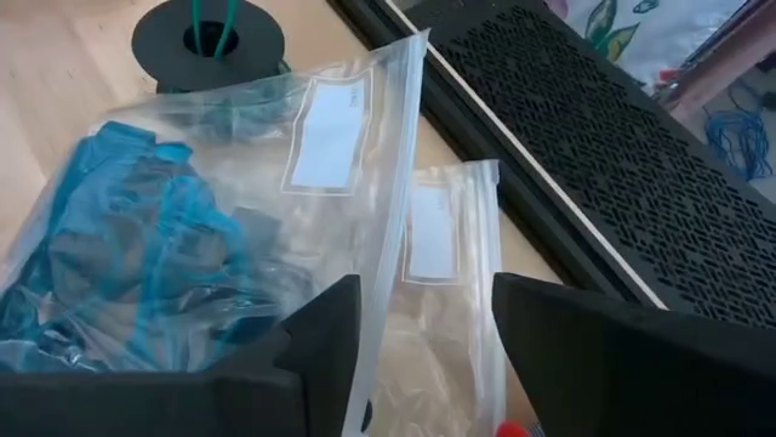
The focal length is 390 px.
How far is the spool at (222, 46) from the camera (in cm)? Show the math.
Physical size ≈ 6.8 cm
Endpoints: (132, 46), (284, 46)
Size in the image = 284 − 132 = 152 px
Depth = focal length × physical size / size in the image = 390 × 6.8 / 152 = 17.4 cm
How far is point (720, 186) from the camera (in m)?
0.481
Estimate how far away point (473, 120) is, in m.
0.221
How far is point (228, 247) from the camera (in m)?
0.152
